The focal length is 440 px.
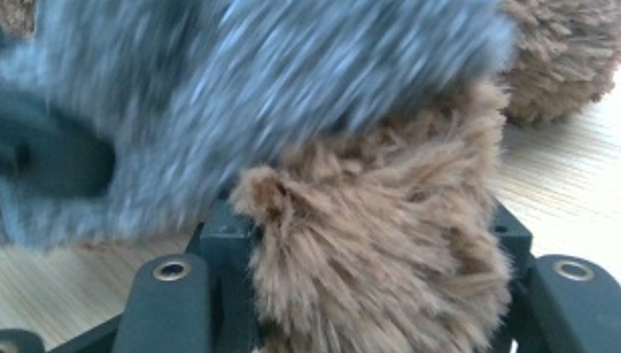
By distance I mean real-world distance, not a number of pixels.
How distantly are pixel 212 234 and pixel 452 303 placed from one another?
0.041m

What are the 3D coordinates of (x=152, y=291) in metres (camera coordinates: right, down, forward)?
(-0.024, 0.017, 0.065)

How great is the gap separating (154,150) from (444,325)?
0.074 meters

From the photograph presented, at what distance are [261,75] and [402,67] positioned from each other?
0.032 meters

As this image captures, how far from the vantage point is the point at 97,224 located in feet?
0.371

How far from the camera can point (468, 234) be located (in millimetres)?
71

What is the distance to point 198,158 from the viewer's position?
3.99 inches

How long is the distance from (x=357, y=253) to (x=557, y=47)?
0.141 m

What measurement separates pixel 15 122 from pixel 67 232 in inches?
1.26

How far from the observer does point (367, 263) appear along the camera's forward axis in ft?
0.231

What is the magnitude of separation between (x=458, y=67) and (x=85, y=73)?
3.13 inches

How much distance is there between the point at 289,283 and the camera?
0.233 ft

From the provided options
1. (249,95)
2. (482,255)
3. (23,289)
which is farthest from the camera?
(23,289)

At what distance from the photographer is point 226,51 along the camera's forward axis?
9.4 cm

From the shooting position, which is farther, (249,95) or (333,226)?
(249,95)

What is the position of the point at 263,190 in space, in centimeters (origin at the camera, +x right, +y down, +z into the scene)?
(-0.8, 0.2, 7.7)

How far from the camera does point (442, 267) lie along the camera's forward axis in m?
0.071

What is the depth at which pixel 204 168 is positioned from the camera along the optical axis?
102mm

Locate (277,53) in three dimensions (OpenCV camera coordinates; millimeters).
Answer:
(-7, -26, 92)

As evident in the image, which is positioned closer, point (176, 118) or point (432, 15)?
point (432, 15)

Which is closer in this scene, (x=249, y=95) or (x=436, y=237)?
(x=436, y=237)

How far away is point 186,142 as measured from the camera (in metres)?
0.101

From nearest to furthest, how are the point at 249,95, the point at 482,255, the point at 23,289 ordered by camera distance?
1. the point at 482,255
2. the point at 249,95
3. the point at 23,289
